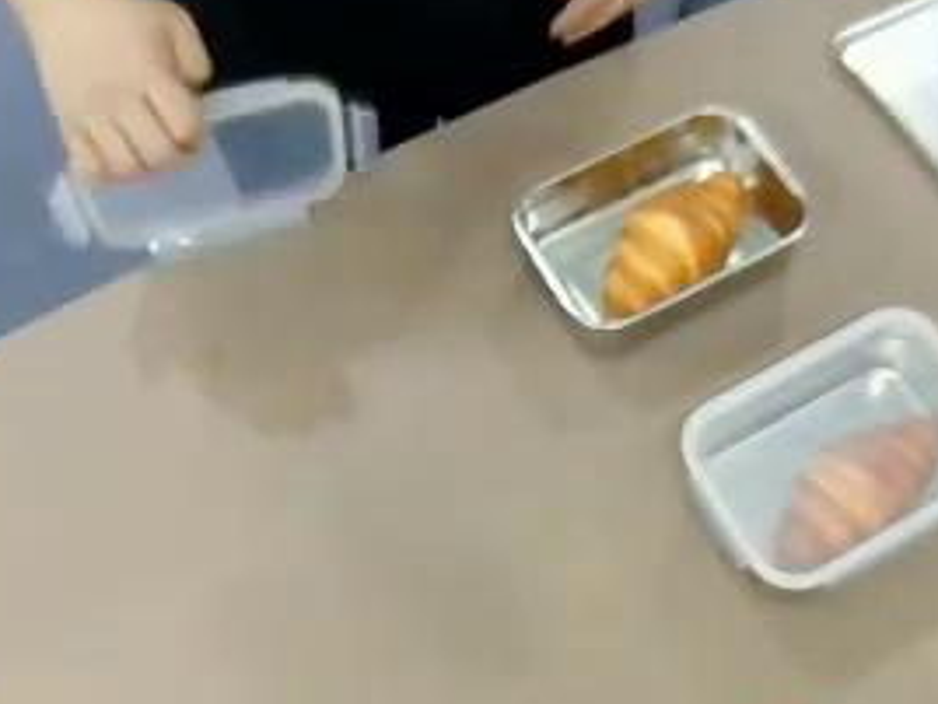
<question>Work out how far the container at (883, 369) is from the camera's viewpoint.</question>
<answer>Approx. 81.2 centimetres</answer>
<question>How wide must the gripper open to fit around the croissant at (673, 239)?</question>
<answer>Approx. 6.5 centimetres</answer>
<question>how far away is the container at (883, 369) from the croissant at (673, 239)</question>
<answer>Approx. 16.7 centimetres</answer>
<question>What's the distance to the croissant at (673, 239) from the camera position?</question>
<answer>Approx. 83.3 centimetres</answer>
